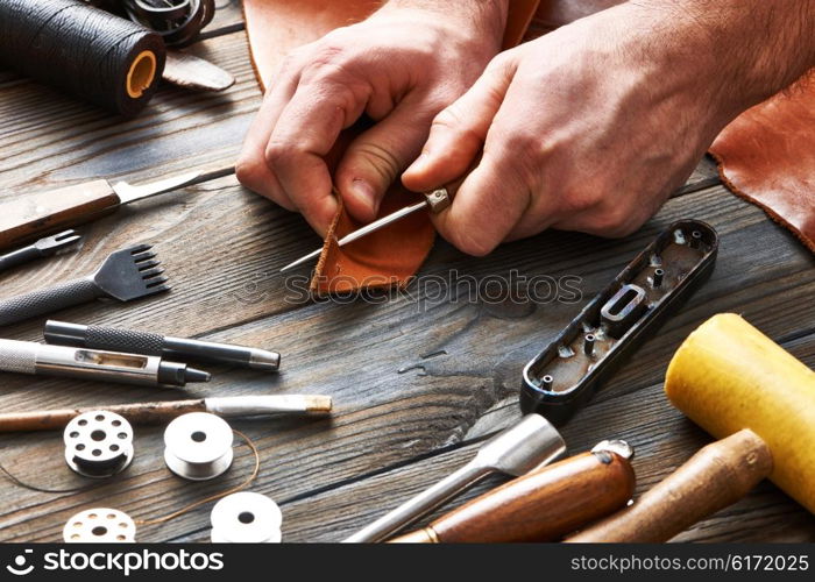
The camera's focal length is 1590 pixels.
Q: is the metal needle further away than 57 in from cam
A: No.
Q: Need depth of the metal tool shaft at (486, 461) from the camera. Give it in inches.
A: 21.3 in.
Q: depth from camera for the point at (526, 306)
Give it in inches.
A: 24.5 in.
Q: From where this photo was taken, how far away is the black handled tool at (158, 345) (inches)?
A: 23.1 in.
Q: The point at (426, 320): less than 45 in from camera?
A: Yes.
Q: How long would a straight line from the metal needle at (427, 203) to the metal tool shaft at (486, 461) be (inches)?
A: 5.3 in.
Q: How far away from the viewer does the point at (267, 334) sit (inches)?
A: 23.8 in.
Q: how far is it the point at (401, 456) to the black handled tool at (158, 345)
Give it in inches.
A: 3.9 in.
